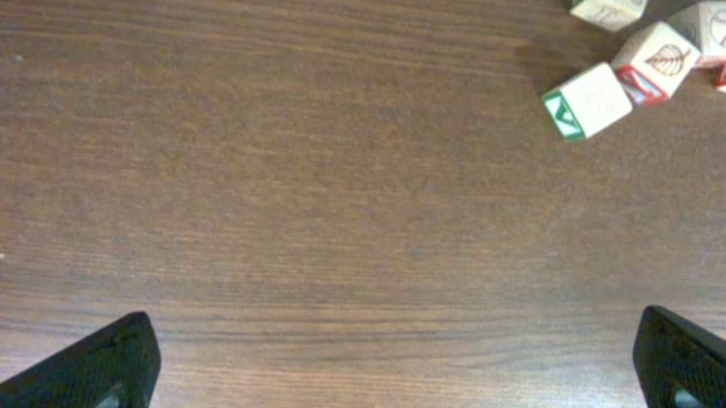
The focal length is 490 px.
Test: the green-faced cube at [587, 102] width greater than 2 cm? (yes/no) yes
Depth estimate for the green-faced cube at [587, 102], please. 0.257 m
